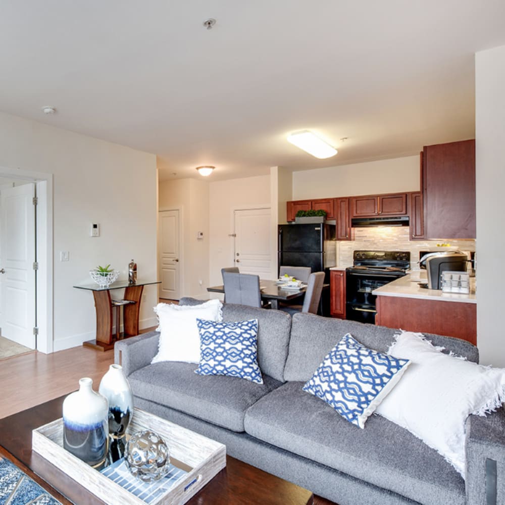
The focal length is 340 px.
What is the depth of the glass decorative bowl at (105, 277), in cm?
398.4
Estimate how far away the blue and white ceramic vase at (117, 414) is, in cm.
132.8
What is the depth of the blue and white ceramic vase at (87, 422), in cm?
122.0
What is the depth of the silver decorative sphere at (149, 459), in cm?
114.4
